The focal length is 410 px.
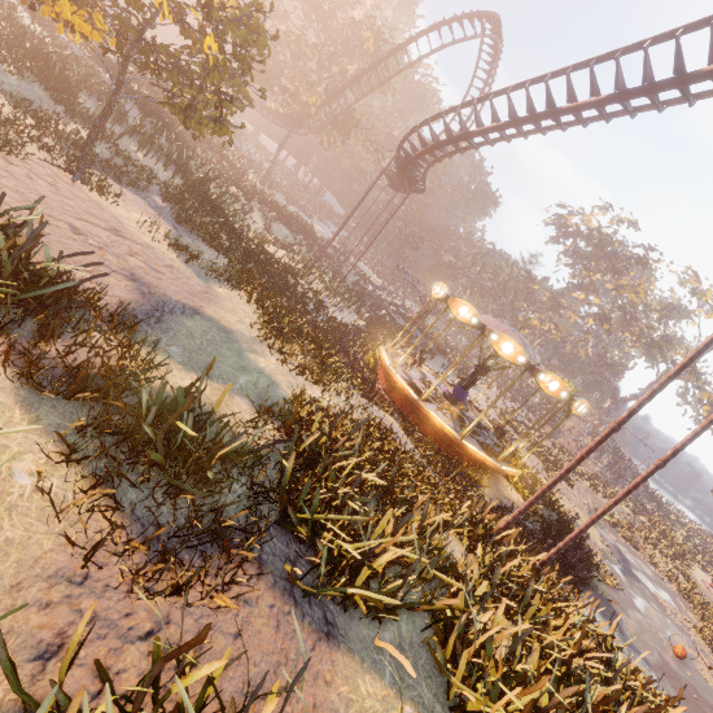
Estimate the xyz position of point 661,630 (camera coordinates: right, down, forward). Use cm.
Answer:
(1380, 1241, 1903)

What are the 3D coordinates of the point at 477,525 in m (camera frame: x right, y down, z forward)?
(2.64, 3.69, 9.11)

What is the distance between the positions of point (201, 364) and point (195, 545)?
3.79m

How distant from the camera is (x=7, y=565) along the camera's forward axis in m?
3.23

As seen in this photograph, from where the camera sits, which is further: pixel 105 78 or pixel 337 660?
pixel 105 78

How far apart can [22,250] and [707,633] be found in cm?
3399

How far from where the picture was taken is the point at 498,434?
20344mm

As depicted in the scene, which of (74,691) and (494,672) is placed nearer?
(74,691)

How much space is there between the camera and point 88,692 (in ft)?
9.71

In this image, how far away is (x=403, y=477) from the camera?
341 inches

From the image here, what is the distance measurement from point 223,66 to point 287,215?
29.1 m

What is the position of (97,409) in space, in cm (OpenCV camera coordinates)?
(-320, 65, 508)

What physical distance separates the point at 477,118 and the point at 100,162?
15.9 metres

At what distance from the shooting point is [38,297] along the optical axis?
5.58 metres

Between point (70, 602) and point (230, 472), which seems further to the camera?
point (230, 472)

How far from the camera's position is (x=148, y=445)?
4.80 metres

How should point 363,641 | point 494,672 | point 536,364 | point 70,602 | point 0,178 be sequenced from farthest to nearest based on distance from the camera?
point 536,364 → point 0,178 → point 494,672 → point 363,641 → point 70,602

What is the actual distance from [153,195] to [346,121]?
99.4ft

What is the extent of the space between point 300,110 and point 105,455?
44.4 metres

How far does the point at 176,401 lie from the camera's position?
17.8 ft

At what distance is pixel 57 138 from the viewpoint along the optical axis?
1142 cm

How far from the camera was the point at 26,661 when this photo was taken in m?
2.87

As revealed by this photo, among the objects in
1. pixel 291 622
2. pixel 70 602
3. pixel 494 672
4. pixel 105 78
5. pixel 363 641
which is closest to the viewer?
pixel 70 602
